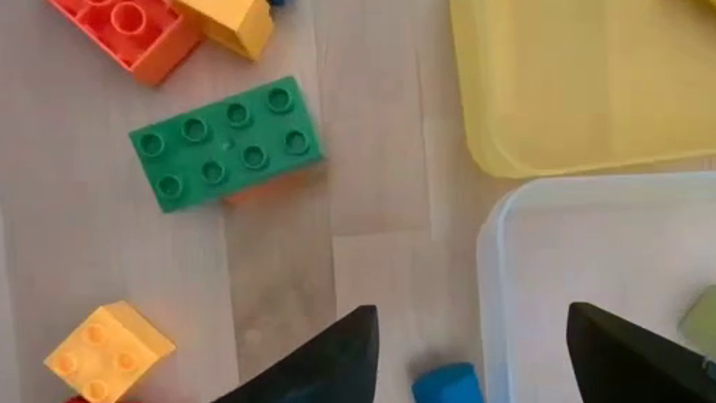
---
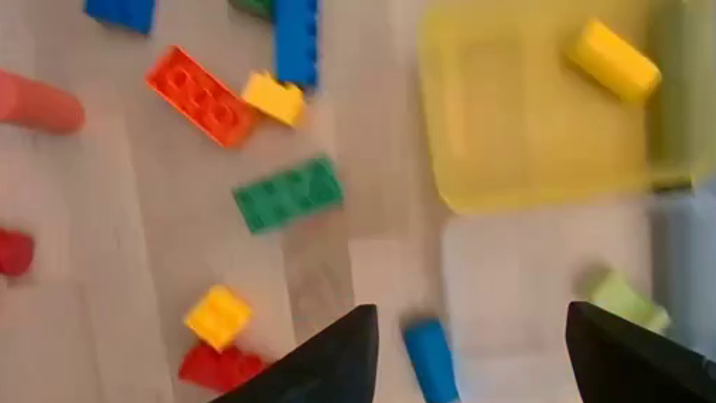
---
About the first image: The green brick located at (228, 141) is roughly 3.3 cm across.
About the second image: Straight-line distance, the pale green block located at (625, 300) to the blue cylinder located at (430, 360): 15.3 cm.
